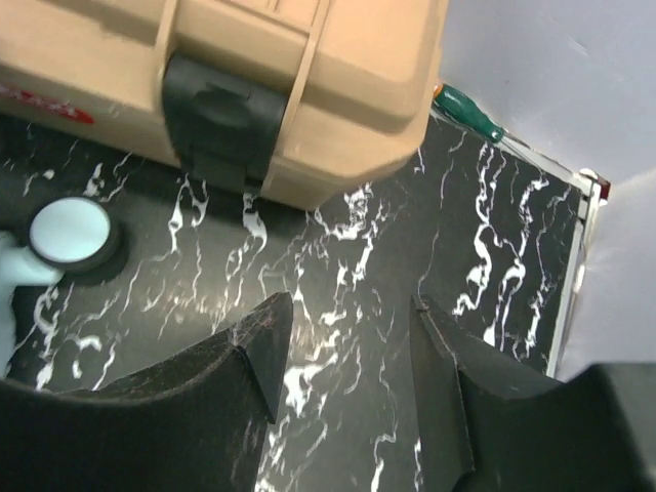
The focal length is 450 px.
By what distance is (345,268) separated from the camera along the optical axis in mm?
399

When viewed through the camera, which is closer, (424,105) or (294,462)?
(424,105)

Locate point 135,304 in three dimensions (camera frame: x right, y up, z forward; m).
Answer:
(-0.148, -0.046, 0.358)

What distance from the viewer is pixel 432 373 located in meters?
0.10

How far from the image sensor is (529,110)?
44.6 cm

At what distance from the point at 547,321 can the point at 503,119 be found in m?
0.22

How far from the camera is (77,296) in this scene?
350 millimetres

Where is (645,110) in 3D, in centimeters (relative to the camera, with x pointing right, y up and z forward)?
(29.3, 12.6, 38.2)

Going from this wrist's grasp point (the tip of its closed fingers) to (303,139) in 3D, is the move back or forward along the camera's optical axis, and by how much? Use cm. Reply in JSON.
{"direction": "forward", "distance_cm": 5.7}

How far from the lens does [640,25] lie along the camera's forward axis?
1.034 feet

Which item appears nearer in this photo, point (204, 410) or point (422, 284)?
point (204, 410)

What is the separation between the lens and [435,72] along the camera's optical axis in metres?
0.21

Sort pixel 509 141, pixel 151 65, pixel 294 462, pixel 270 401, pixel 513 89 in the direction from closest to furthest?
pixel 270 401 < pixel 151 65 < pixel 294 462 < pixel 513 89 < pixel 509 141

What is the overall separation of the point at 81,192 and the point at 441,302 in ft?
1.04

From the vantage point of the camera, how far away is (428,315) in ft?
0.38

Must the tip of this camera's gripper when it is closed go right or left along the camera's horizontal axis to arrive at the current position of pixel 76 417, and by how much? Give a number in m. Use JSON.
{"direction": "left", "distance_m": 0.032}

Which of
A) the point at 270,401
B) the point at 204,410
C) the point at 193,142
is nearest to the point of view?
the point at 204,410

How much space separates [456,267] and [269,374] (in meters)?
0.34

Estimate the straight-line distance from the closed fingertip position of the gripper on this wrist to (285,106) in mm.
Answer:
93

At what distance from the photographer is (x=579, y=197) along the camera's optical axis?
1.554ft

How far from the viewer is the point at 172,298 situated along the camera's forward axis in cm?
36.4

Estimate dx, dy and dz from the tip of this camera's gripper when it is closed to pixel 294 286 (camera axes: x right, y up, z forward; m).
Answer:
(-0.034, -0.016, 0.238)

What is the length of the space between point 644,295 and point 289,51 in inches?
16.11

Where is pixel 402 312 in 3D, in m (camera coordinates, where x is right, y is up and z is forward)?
(0.069, -0.061, 0.403)

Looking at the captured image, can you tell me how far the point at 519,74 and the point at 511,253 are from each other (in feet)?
0.58

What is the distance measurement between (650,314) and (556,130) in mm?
208

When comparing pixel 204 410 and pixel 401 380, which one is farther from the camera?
pixel 401 380
